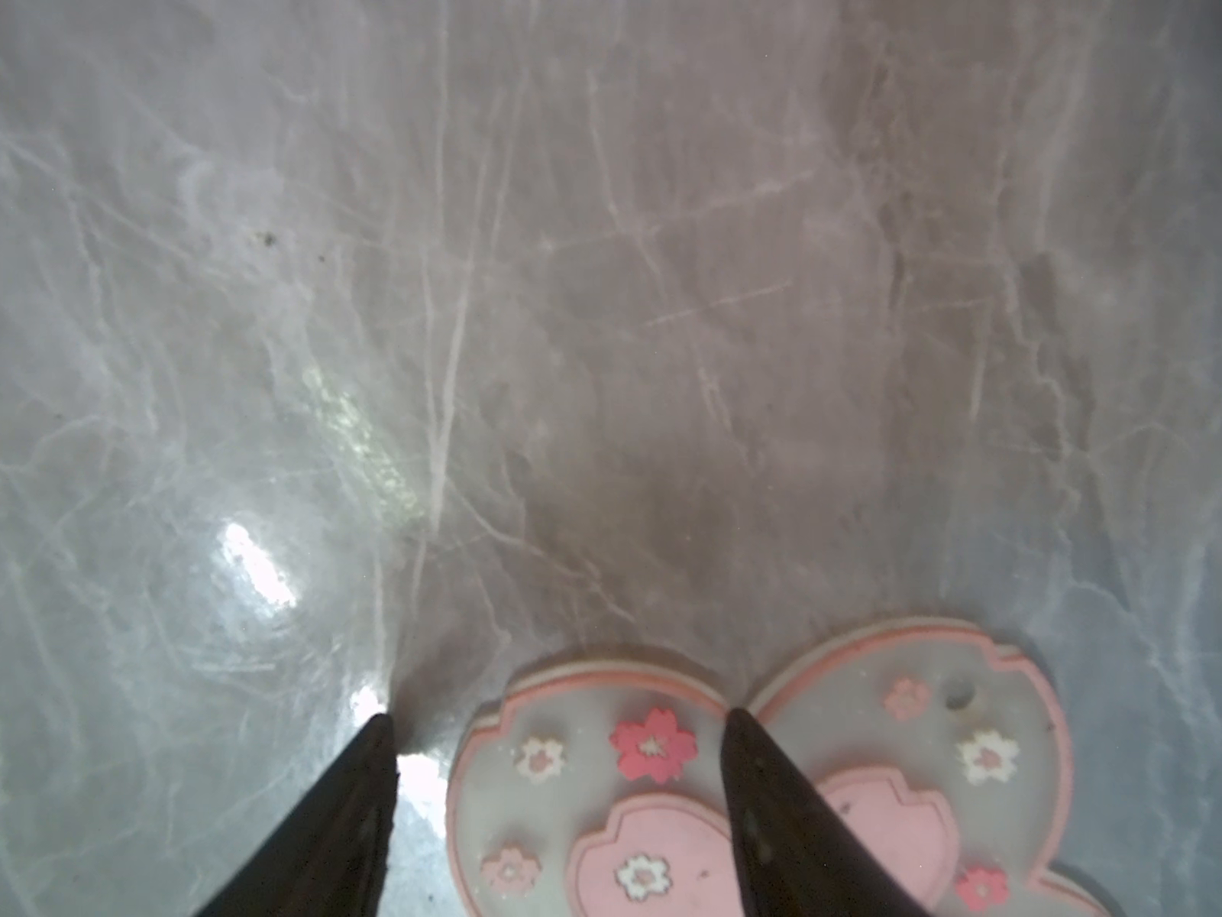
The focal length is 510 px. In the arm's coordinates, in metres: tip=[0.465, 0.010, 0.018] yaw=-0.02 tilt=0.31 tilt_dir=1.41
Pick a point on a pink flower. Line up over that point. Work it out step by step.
Pink flower: pixel (656, 746)
Where the gripper would land: (561, 731)
Error right in the image ≈ 0.018 m
Error up in the image ≈ -0.003 m
Image right, in the arm's axes = (cos(yaw), sin(yaw)) = (cos(-0.02), sin(-0.02)) = (1.000, -0.020)
Image up, in the arm's axes = (-sin(yaw), cos(yaw)) = (0.020, 1.000)
Move = error right × image right + error up × image up = 0.018 × (1.000, -0.020) + (-0.003) × (0.020, 1.000) = (0.018, -0.003) m
New position = tip + move = (0.465, 0.010) + (0.018, -0.003) = (0.483, 0.007) m
Length of the move = √(0.018² + (-0.003)²) = 0.018 m
Lined up before moving (within 0.02 m)? 0.018 < 0.02, so yes
